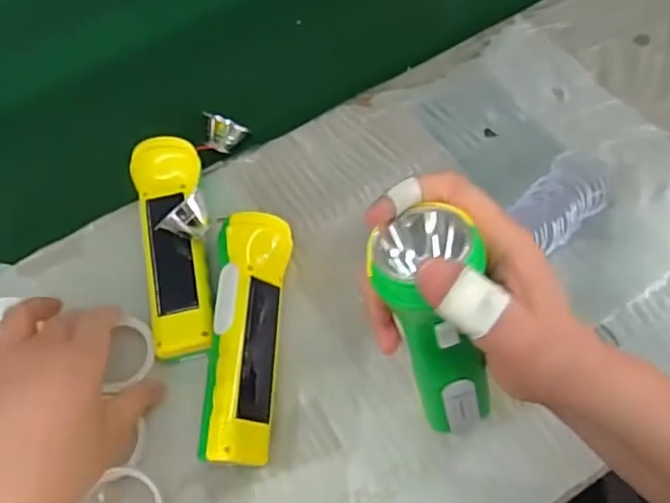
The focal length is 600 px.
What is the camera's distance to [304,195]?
1.545 feet

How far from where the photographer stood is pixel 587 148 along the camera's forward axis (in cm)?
48.0

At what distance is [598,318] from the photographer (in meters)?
0.412

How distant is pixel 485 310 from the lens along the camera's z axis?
23.4 cm

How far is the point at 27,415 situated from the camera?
0.297 metres

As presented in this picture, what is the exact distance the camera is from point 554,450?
0.379m

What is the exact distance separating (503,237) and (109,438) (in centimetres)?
23.3

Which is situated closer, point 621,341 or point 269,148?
point 621,341

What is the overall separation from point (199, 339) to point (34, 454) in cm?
12.6

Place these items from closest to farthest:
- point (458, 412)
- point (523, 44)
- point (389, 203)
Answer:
point (389, 203)
point (458, 412)
point (523, 44)

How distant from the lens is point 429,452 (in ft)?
1.240

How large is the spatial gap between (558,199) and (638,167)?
0.264 feet

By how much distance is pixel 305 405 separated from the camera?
40.2 centimetres

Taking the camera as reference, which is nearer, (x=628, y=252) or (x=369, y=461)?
(x=369, y=461)

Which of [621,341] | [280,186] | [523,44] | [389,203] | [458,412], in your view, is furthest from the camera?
[523,44]

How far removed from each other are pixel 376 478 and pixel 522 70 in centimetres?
35.9

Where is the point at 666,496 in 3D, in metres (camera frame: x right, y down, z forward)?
(0.169, 0.124, 0.305)

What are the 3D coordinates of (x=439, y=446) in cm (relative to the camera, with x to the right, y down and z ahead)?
(6.6, 12.3, 37.9)

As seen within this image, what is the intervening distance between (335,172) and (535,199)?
15.6 centimetres

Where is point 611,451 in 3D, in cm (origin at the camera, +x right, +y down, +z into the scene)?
(14.3, 10.3, 30.9)

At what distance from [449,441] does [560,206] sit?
0.628 ft

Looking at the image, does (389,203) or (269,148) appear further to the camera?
(269,148)

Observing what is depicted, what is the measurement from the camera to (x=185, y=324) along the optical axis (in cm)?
40.1
